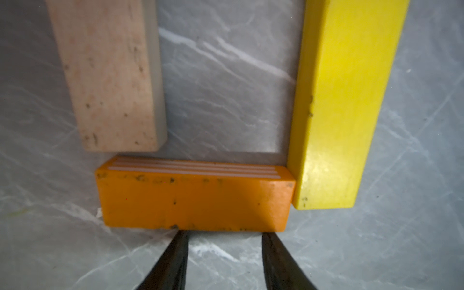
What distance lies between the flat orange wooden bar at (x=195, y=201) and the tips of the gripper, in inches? 1.5
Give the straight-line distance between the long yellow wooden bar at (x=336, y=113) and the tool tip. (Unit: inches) 3.2
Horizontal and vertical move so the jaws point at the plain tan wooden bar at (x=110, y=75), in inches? left by 1.6; up by 3.2
